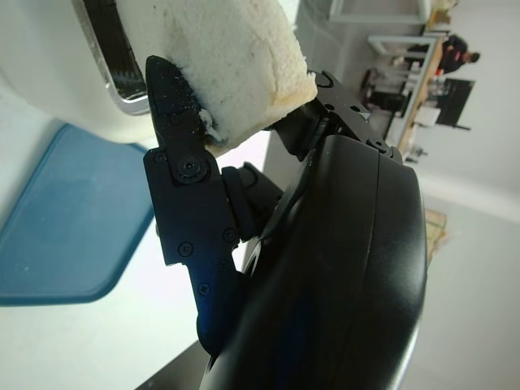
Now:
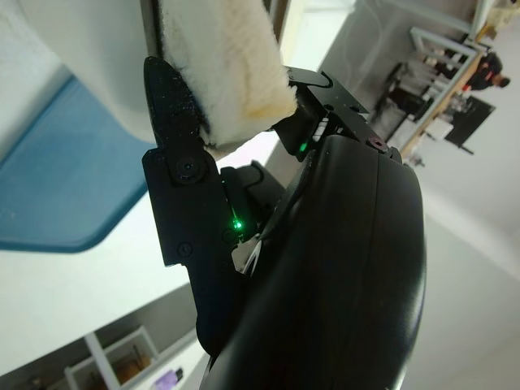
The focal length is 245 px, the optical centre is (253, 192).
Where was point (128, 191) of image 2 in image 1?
[134, 227]
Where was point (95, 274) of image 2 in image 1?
[117, 323]
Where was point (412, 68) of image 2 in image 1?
[382, 71]
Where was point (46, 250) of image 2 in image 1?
[64, 302]
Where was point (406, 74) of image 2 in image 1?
[378, 77]
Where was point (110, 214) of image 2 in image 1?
[119, 256]
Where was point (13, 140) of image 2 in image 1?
[17, 195]
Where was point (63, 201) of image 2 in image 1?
[72, 247]
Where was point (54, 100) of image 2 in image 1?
[47, 153]
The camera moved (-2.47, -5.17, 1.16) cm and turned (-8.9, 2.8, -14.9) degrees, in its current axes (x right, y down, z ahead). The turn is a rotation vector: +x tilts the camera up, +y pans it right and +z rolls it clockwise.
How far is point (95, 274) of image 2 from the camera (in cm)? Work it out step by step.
Same point in image 1: (117, 323)
Lens distortion: small
Corrected for the turn = (117, 323) rotated by (8.9, -2.8, 14.9) degrees = (85, 242)
Shift in y = 242 - 274 = -32 px
Pixels from centre = 242 - 192 = 50 px
Depth = (focal length * move down - pixels from centre * move ahead) / shift = (245 * (-5.17) - 50 * 1.16) / (-32) = (-1266.65 - 58) / (-32) = -1324.65 / (-32) = 41.4 cm
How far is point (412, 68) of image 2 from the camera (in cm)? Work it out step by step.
Same point in image 1: (382, 71)
Lens distortion: small
Corrected for the turn = (382, 71) rotated by (8.9, -2.8, 14.9) degrees = (410, 64)
Shift in y = 64 - 68 = -4 px, too small to triangulate
Depth by eye ~ 283.8 cm
